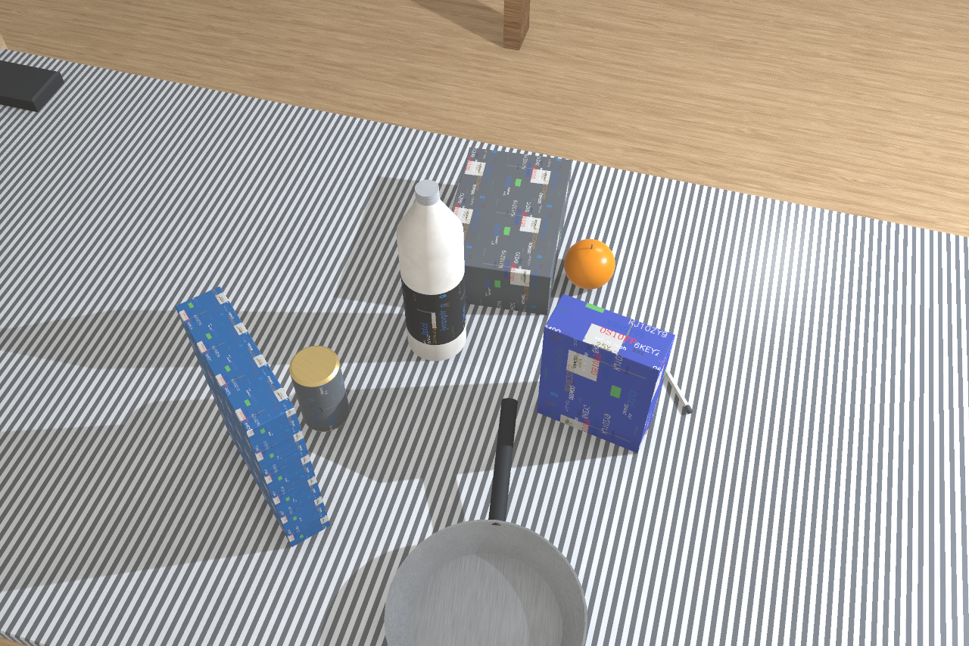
Question: Find the depth of the can @ (319, 388). No need to be exact.
Answer: 1.2 meters

Question: Find the depth of the pencil @ (678, 392). No need to be exact.
Answer: 1.3 meters

Question: Compared with pixel (130, 82), is the box @ (602, 371) closer to the camera? True or false?
Answer: true

Question: Work out how much farther pixel (241, 113) lies from the camera than pixel (198, 351) does. No need to be exact.
Answer: 0.7 meters

